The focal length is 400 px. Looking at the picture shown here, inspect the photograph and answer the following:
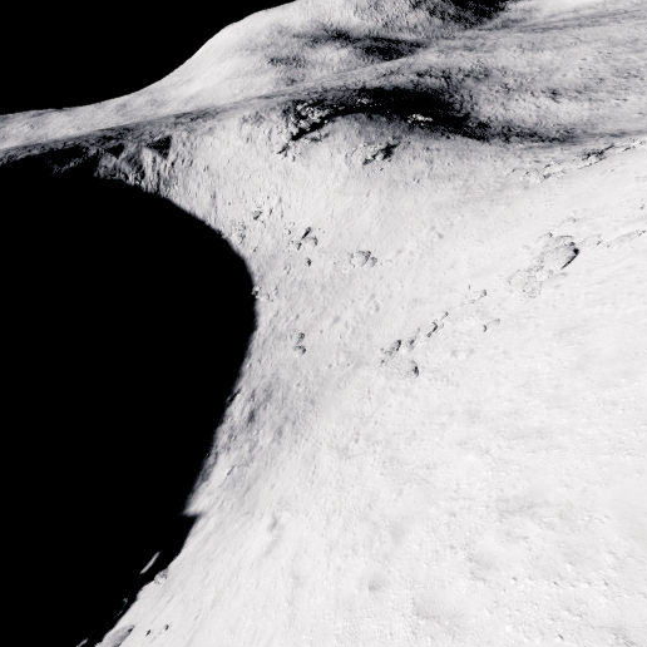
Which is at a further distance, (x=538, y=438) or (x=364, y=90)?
(x=364, y=90)

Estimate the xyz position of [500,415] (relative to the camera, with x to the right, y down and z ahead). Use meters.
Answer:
(4.57, 2.35, 10.05)

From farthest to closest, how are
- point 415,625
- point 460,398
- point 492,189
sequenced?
point 492,189
point 460,398
point 415,625

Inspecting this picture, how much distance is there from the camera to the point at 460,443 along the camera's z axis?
10.5m

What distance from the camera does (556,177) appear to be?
1007 inches

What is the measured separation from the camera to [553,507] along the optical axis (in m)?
6.26

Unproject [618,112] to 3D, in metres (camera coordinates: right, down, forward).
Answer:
(34.91, -24.97, 43.87)

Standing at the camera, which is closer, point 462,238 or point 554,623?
point 554,623

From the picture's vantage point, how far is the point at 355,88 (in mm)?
74050

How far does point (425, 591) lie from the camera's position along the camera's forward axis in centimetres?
686

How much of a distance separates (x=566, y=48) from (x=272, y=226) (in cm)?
7026

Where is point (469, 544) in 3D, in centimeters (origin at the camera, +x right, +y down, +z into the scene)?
(258, 386, 700)

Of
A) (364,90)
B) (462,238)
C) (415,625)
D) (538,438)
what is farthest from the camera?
(364,90)

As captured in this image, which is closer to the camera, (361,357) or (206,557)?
(206,557)

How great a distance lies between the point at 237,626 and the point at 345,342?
1795cm

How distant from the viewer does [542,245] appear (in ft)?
59.7

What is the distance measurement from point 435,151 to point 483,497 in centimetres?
4428

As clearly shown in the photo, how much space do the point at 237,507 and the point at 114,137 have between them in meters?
70.8

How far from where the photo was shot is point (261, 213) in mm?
50276

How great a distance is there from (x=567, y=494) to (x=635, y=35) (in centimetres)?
9319

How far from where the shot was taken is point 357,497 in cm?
1223

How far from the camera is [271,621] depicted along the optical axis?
975 centimetres

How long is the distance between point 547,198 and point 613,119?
99.0 feet
